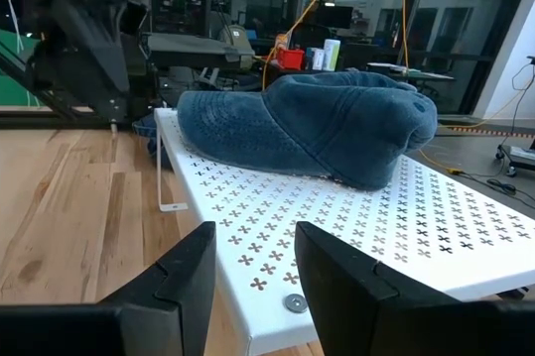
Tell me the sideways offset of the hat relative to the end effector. 69 mm to the right
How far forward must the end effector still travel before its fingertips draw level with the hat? 149 mm
